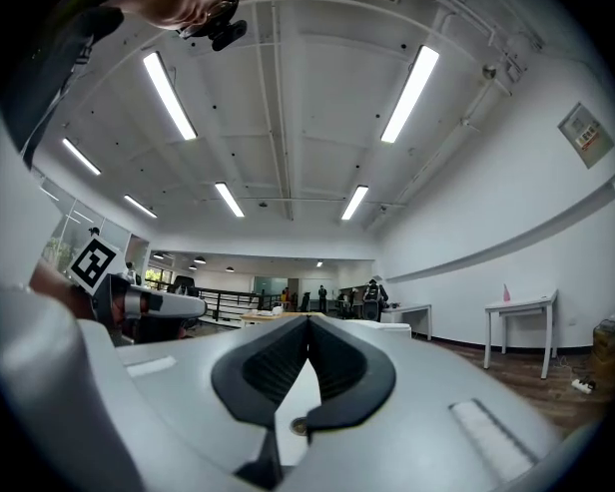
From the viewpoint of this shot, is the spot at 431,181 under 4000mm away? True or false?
True
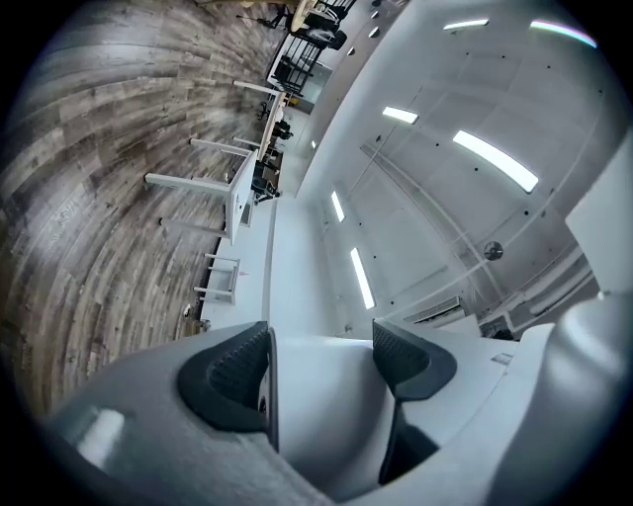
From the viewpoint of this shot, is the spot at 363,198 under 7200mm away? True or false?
True
